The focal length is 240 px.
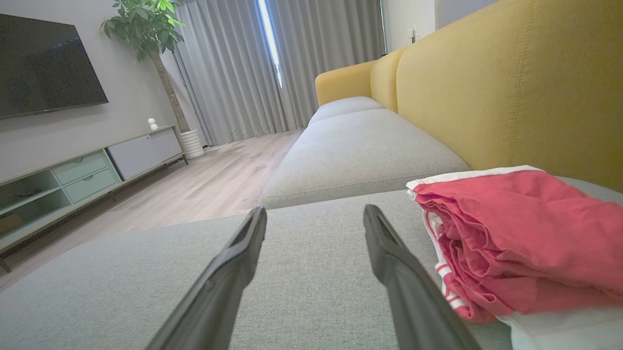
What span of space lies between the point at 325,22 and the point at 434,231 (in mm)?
3615

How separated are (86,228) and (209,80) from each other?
2684 mm

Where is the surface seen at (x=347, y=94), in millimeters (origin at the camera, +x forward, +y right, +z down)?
(2604, 391, -1092)

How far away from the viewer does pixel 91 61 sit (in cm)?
226.6

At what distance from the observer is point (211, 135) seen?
3880 millimetres

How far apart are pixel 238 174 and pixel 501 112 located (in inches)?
75.32

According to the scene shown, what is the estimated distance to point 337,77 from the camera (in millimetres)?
2569

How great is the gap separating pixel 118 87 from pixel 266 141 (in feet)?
5.637

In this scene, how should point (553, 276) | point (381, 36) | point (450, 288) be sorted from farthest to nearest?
point (381, 36)
point (450, 288)
point (553, 276)

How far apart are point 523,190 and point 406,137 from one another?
57.7 centimetres

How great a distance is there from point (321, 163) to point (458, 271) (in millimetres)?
534

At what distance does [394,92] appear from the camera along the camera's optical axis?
151.4cm

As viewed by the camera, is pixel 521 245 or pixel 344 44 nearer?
pixel 521 245

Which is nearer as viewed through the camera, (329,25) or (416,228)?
(416,228)

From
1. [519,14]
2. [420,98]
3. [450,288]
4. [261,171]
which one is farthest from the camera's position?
[261,171]

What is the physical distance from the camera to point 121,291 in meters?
0.312

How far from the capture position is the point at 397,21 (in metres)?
2.279

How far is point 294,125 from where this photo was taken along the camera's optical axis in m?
3.675

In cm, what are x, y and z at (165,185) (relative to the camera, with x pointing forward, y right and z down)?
(228.2, -139.8, -8.5)

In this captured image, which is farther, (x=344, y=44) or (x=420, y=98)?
(x=344, y=44)

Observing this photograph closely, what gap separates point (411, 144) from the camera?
709 millimetres

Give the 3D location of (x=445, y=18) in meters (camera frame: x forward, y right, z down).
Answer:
(1.342, 0.768, -1.016)

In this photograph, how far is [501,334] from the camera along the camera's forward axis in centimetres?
17.3
